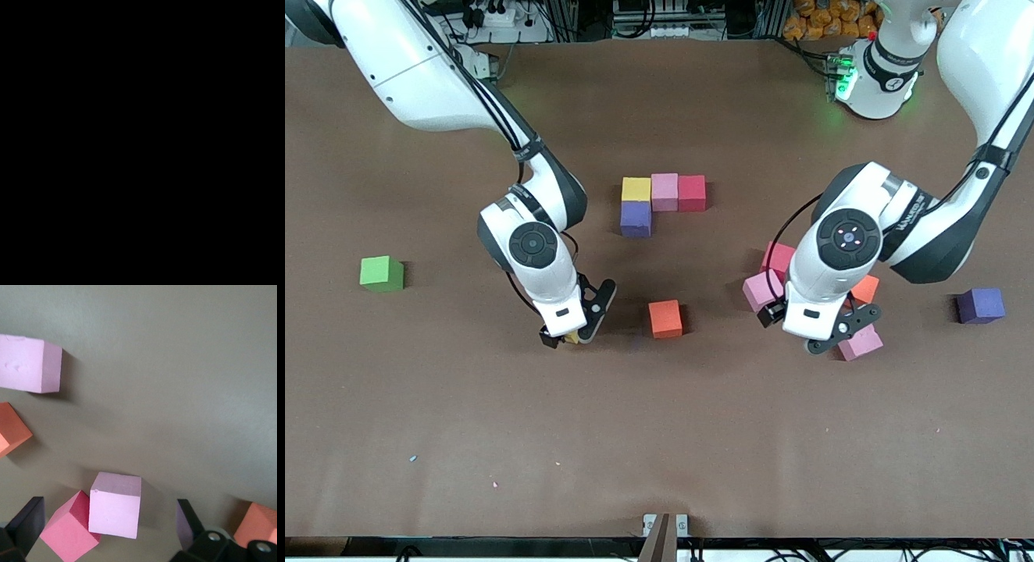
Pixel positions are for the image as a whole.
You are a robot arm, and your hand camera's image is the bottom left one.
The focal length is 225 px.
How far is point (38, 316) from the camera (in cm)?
30.3
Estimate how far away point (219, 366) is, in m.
0.292
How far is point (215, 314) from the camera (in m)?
0.281
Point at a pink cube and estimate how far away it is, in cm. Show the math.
Position in the image: (28, 363)
Edge pixels: (23, 390), (28, 337)
Size in the image = sqrt((28 - 23)^2 + (390 - 337)^2) = 53 px
Real size ≈ 6.0 cm
Distance from the camera = focal length * real size / size in the image = 225 * 6.0 / 53 = 25.5 cm
